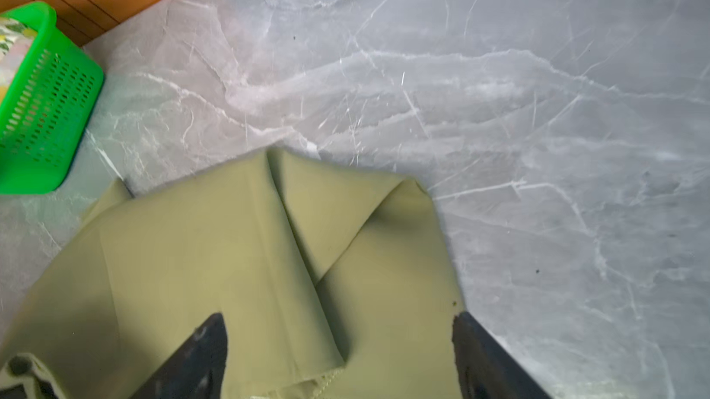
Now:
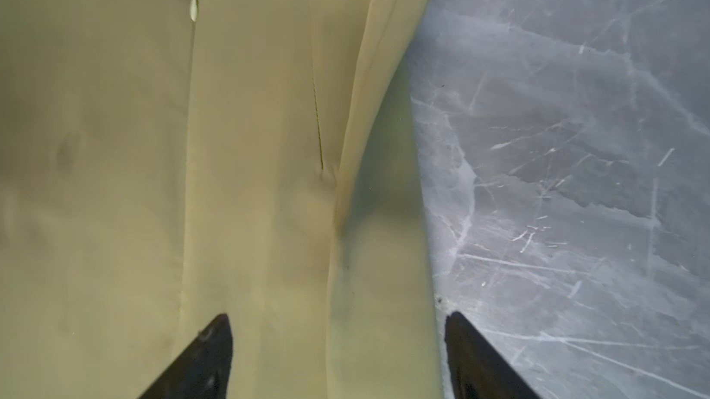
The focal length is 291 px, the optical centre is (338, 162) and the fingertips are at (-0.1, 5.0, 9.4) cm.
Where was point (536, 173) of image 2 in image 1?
[345, 125]
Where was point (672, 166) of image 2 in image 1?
[408, 80]
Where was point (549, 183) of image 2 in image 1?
[353, 125]
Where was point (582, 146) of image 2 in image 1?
[361, 98]
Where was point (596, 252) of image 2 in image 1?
[395, 144]
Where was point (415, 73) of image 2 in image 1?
[270, 117]
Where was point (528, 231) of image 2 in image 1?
[355, 155]
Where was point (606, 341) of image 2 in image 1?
[428, 188]
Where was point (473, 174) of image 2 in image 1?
[314, 145]
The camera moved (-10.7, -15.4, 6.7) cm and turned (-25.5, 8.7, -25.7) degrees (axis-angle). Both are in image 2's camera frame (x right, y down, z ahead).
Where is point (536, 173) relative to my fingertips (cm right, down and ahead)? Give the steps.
Same point in image 1: (345, 125)
Lens distortion: small
With the camera's turn undone = (345, 125) rotated by (25.5, -8.7, 25.7) degrees = (350, -23)
Shift in y = -23 - 173 = -196 px
Pixels from centre = -23 - 162 = -185 px
Depth = (focal length * move down - pixels from centre * move ahead) / shift = (291 * (-15.4) - (-185) * 6.7) / (-196) = (-4481.4 - (-1239.5)) / (-196) = -3241.9 / (-196) = 16.5 cm
Right of the camera = (x - centre x) * depth / focal length = (536 - 338) * 16.5 / 291 = 11.2 cm
Down from the camera = (y - centre y) * depth / focal length = (173 - 162) * 16.5 / 291 = 0.6 cm
From the fingertips = (right, down, depth) - fingertips = (11.2, 0.6, 16.5) - (-0.1, 5.0, 9.4) = (11.3, -4.4, 7.1) cm
Would the fingertips close on that exact spot? no
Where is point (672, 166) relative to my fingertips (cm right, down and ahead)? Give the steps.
Same point in image 1: (408, 80)
Lens distortion: small
With the camera's turn undone = (408, 80) rotated by (25.5, -8.7, 25.7) degrees = (440, -39)
Shift in x = 440 - 672 = -232 px
Pixels from centre = 440 - 338 = 102 px
Depth = (focal length * move right - pixels from centre * move ahead) / shift = (291 * (-10.7) - 102 * 6.7) / (-232) = (-3113.7 - 683.4) / (-232) = -3797.1 / (-232) = 16.4 cm
Right of the camera = (x - centre x) * depth / focal length = (672 - 338) * 16.4 / 291 = 18.8 cm
Down from the camera = (y - centre y) * depth / focal length = (166 - 162) * 16.4 / 291 = 0.2 cm
From the fingertips = (right, down, depth) - fingertips = (18.8, 0.2, 16.4) - (-0.1, 5.0, 9.4) = (18.9, -4.8, 7.0) cm
Would the fingertips close on that exact spot? no
